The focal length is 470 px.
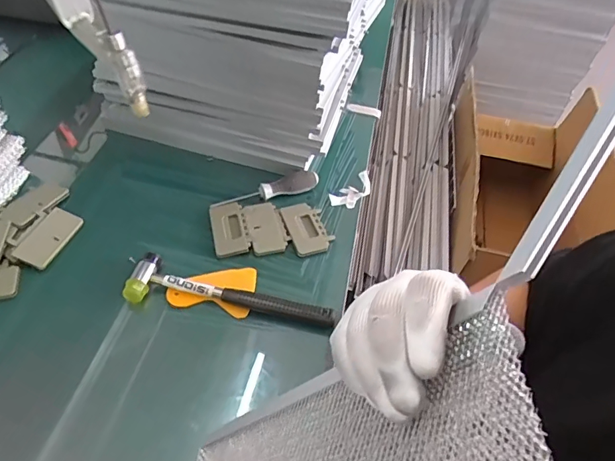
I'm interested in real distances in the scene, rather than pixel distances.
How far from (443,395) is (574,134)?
1.009 m

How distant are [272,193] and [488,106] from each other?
115.2 cm

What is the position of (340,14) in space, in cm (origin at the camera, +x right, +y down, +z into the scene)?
(3.5, -22.7, 48.9)

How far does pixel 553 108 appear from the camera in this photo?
1.474m

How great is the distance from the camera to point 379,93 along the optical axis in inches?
45.47

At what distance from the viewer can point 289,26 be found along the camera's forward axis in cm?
51.6

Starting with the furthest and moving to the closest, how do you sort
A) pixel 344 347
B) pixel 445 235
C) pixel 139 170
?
1. pixel 445 235
2. pixel 139 170
3. pixel 344 347

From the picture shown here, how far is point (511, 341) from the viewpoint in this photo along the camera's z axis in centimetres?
21.2

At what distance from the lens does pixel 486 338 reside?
224 mm

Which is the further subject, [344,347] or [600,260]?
[600,260]

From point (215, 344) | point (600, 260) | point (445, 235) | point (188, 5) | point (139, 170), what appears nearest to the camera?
point (600, 260)

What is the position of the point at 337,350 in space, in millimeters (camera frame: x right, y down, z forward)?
(18, 71, 277)

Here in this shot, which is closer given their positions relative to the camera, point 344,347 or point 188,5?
point 344,347

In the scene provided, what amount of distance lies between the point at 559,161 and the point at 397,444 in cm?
100.5

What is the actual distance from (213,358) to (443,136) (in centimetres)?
70.9

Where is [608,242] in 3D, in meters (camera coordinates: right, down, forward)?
(0.210, 0.008, 0.325)

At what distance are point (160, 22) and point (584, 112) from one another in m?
0.906

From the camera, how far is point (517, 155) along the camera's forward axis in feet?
3.748

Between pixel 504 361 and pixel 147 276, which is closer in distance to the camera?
pixel 504 361

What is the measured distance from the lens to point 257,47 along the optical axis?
1.784ft

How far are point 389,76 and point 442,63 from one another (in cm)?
29.5

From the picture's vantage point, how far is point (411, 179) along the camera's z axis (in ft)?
3.123

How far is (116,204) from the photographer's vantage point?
0.831 meters
